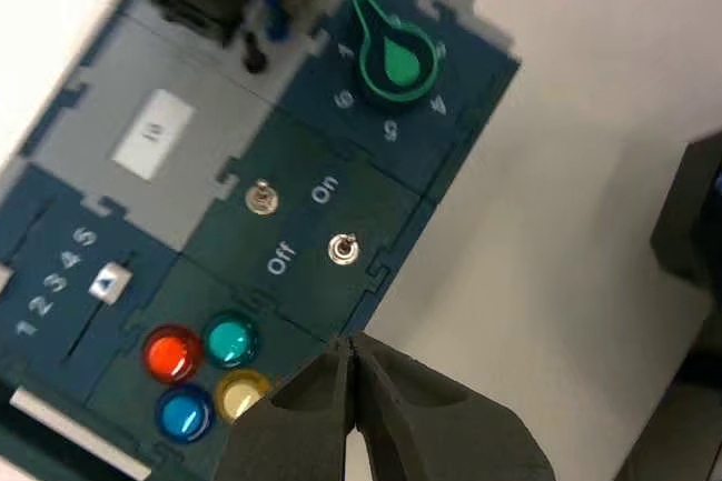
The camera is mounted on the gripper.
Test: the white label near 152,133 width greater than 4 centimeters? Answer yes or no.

no

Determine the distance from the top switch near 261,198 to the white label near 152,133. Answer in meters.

0.072 meters

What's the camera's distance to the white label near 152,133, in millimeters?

273 millimeters

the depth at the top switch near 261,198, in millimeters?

272 millimeters

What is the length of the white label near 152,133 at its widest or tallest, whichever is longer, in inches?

2.0 inches

